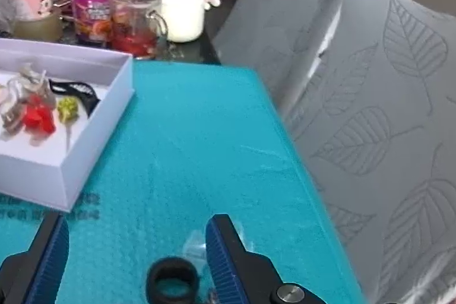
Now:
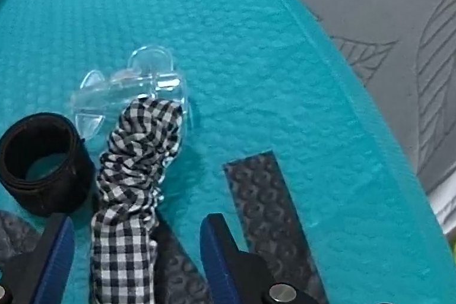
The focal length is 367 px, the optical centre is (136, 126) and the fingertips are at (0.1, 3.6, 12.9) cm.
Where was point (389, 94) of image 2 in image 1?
[363, 251]
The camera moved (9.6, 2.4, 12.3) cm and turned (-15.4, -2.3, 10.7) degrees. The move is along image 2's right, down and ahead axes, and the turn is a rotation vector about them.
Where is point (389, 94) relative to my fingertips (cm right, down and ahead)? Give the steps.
Same point in image 1: (363, 251)
Lens distortion: too large to triangulate
Estimated depth ≈ 26.4 cm
Right of the camera ≈ 22.0 cm
Down from the camera ≈ -2.8 cm
From the fingertips = (right, down, depth) - fingertips = (22.0, -2.8, 26.4) - (0.1, 3.6, 12.9) = (21.9, -6.4, 13.5) cm
Between the fingers? no
